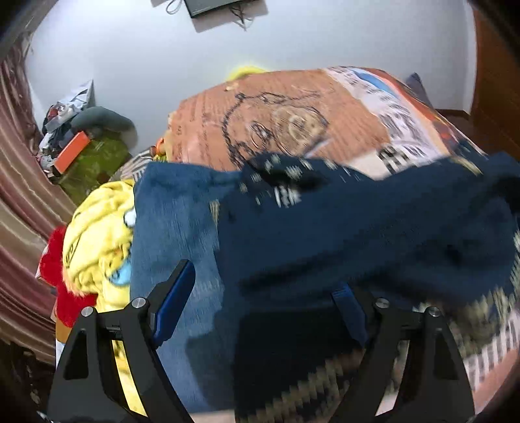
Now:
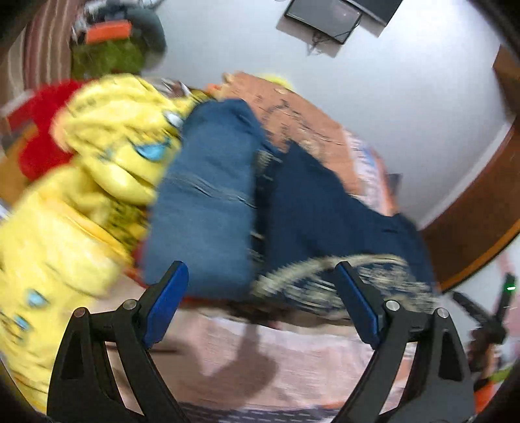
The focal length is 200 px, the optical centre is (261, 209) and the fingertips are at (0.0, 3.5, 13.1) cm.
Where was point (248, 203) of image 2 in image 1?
[217, 285]
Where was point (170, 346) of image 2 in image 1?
out of view
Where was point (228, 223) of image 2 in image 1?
[203, 332]
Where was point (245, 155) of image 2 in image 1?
[190, 225]
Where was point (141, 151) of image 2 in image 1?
[115, 280]
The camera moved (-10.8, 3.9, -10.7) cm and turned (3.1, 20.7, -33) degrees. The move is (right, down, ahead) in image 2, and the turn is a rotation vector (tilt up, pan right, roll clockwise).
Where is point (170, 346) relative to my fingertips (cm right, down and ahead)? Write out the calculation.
Same point in image 1: out of view, so can't triangulate
Depth ~ 15.1 cm
Right of the camera ~ -9.2 cm
Down from the camera ~ 13.8 cm
From the fingertips = (right, down, depth) - fingertips = (-9.2, 13.8, 15.1) - (0.0, 3.5, 13.1) = (-9.2, 10.3, 2.0) cm
Would the fingertips close on that exact spot? no
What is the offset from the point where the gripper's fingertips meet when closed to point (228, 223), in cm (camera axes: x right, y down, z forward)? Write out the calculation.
Same point in image 1: (203, 332)
Lens distortion: too large to triangulate
Depth ~ 20.0 cm
Right of the camera = (x - centre x) * depth / focal length = (228 - 261) * 20.0 / 200 = -3.3 cm
Down from the camera = (y - centre y) * depth / focal length = (223 - 209) * 20.0 / 200 = 1.4 cm
From the fingertips = (right, down, depth) - fingertips = (-3.3, 1.4, 20.0) - (0.0, 3.5, 13.1) = (-3.3, -2.1, 6.9) cm
Would the fingertips close on that exact spot? no
